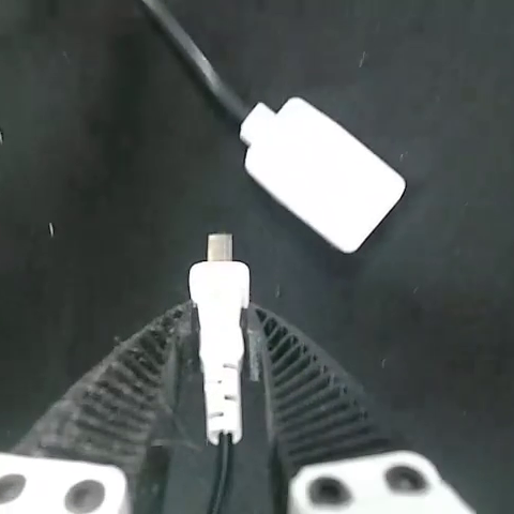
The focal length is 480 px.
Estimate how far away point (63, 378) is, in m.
0.187
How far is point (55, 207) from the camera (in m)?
0.178
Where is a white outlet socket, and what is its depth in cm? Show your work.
Pixel: (323, 186)
Endpoints: (248, 114), (380, 221)
Apparent size = √((380 - 248)² + (221 - 114)²) = 170 px
Physical size ≈ 5.7 cm
Depth = focal length · physical size / apparent size = 480 · 5.7 / 170 = 16.1 cm
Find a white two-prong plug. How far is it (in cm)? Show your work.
Pixel: (221, 283)
Endpoints: (218, 235), (218, 441)
Apparent size = 441 - 235 = 206 px
Physical size ≈ 5.3 cm
Depth = focal length · physical size / apparent size = 480 · 5.3 / 206 = 12.3 cm
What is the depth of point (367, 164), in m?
0.157
